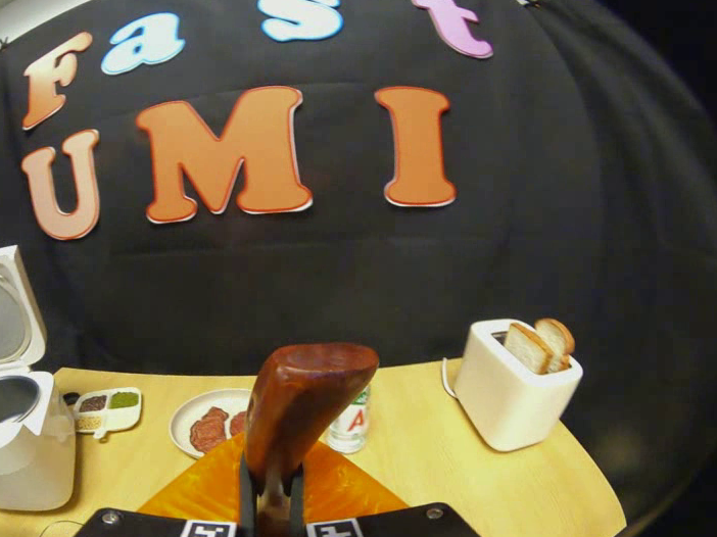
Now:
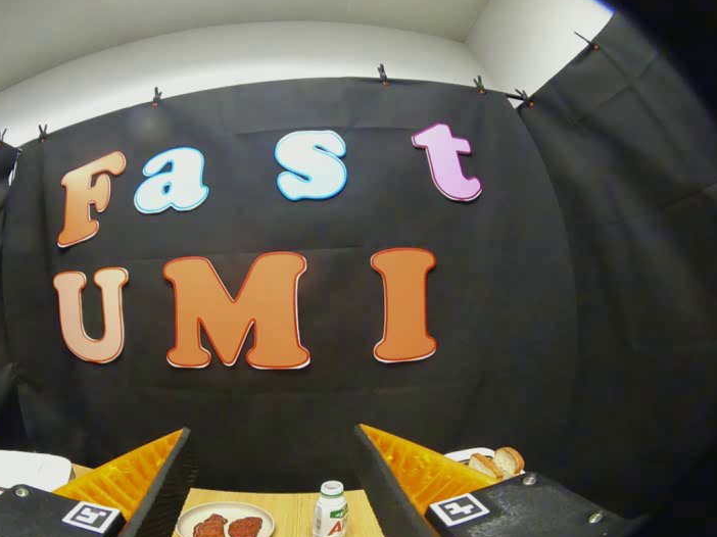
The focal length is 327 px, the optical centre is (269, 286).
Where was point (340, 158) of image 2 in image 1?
[334, 8]
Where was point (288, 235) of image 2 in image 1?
[278, 72]
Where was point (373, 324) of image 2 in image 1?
[382, 164]
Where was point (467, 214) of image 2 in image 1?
[479, 71]
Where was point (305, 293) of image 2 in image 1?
[302, 127]
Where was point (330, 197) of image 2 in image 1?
[324, 38]
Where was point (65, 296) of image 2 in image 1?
[35, 176]
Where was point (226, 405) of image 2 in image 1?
[218, 263]
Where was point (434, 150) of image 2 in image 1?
[438, 12]
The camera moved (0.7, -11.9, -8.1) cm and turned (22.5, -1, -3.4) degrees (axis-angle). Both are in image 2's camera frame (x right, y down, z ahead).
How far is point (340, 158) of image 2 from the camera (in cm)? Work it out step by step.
Match in image 1: (334, 8)
Lens distortion: too large to triangulate
Depth ≈ 81.1 cm
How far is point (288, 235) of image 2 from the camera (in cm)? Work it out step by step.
Match in image 1: (278, 72)
Lens distortion: too large to triangulate
Depth ≈ 79.1 cm
